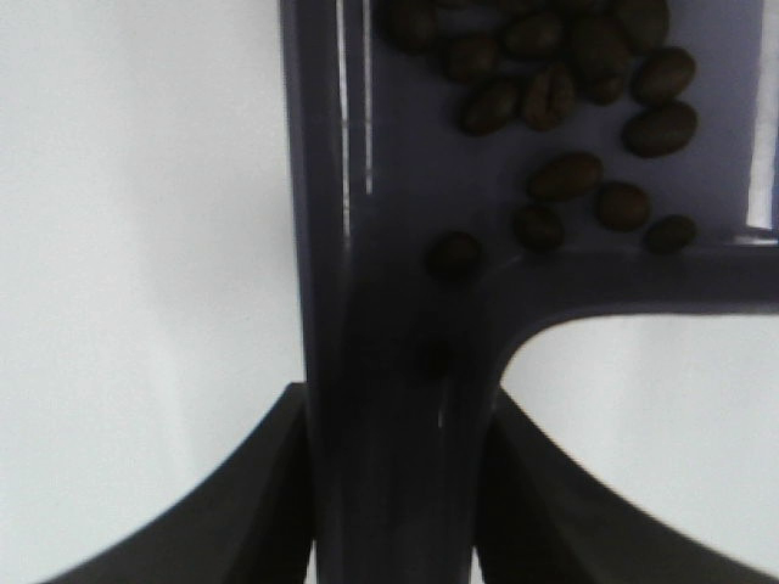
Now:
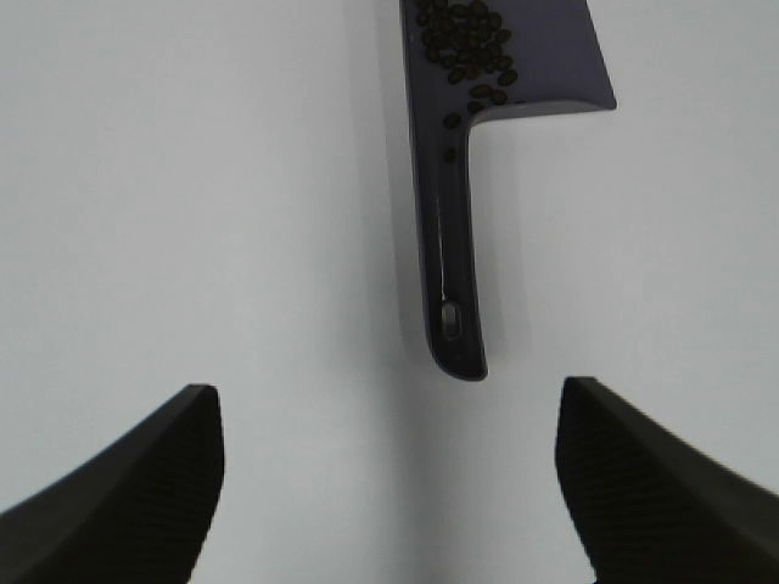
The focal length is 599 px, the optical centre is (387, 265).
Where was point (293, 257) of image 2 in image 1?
[147, 299]
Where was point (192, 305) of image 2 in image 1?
out of view
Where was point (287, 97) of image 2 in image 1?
out of view
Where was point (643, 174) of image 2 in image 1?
out of view
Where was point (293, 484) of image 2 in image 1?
out of view
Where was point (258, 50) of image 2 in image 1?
out of view
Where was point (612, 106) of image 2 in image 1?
out of view
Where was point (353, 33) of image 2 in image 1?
out of view
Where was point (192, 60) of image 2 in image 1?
out of view
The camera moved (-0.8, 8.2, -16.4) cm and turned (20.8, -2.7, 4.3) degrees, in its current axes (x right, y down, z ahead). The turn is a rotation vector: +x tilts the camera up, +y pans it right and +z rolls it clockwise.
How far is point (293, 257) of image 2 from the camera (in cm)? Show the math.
In image 1: (147, 299)
Lens distortion: small
Without the rotation = (147, 299) rotated by (-20.8, 2.7, -4.3) degrees = (170, 549)
Shift in y = 549 − 257 = 292 px
Pixels from centre = 549 − 265 = 284 px
Depth = (focal length × move down − pixels from centre × move ahead) ÷ shift = (599 × 8.2 − 284 × (-16.4)) ÷ 292 = (4911.8 − (-4657.6)) ÷ 292 = 9569.4 ÷ 292 = 32.8 cm
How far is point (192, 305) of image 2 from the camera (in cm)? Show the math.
In image 1: out of view, so can't triangulate
Depth by eye ≈ 32.5 cm
